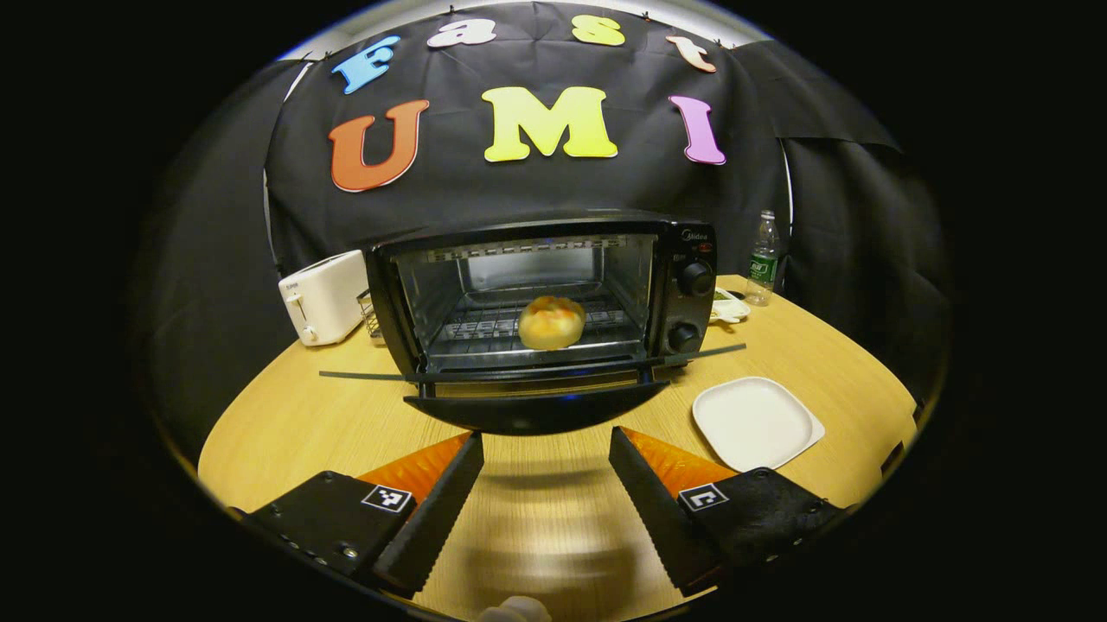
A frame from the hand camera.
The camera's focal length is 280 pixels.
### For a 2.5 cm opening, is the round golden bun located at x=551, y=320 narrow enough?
no

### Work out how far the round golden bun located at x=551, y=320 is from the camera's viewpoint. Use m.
~0.250 m

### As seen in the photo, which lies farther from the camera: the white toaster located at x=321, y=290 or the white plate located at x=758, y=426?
the white toaster

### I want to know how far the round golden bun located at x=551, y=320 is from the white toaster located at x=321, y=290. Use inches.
~15.7 in

